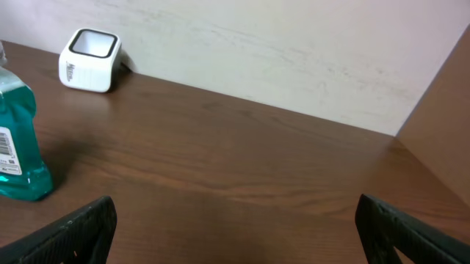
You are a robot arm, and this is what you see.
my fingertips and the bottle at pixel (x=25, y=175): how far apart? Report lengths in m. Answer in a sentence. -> Measured at the fingertips, my distance to the bottle is 0.234 m.
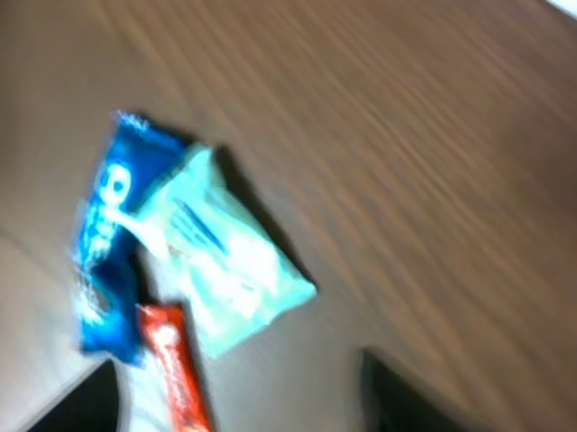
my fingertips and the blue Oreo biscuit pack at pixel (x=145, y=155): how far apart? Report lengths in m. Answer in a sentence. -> Measured at the fingertips, my distance to the blue Oreo biscuit pack is 0.237 m.
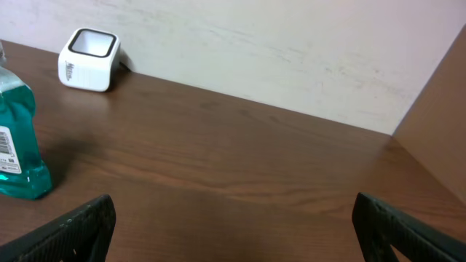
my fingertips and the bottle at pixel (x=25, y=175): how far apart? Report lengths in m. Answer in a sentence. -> Measured at the fingertips, my distance to the bottle is 0.234 m.
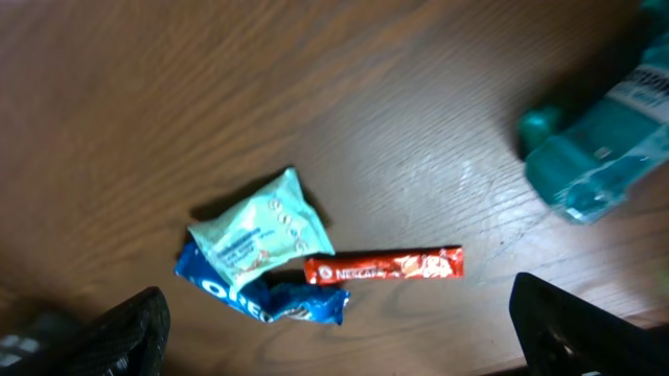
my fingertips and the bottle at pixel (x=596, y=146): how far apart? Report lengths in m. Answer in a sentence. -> Measured at the fingertips, my distance to the bottle is 0.203 m.
